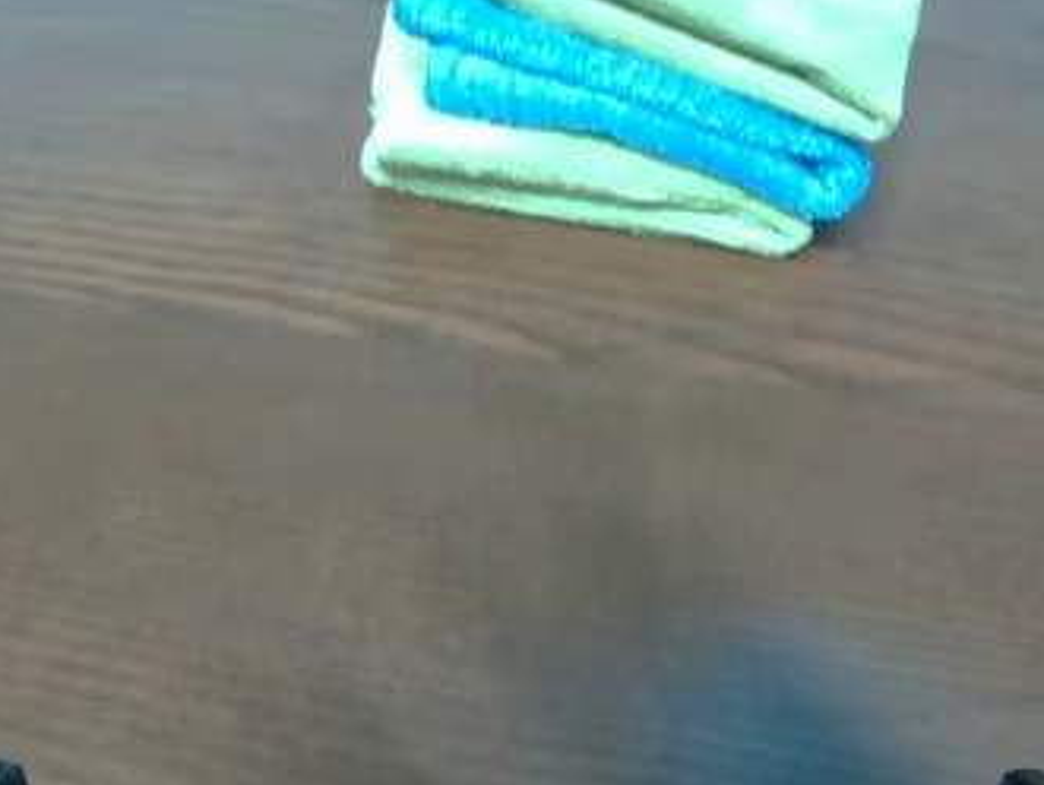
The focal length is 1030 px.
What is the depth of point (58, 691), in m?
0.243
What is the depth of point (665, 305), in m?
0.333
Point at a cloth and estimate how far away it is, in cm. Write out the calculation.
Position in the image: (523, 74)
Opposite edges: (392, 16), (845, 211)
Apparent span = √((845 - 392)² + (211 - 16)²) = 493 px
Physical span ≈ 15.7 cm
Distance from the camera = focal length × physical span / apparent span = 1030 × 15.7 / 493 = 32.8 cm
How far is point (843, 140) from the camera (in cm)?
31.6
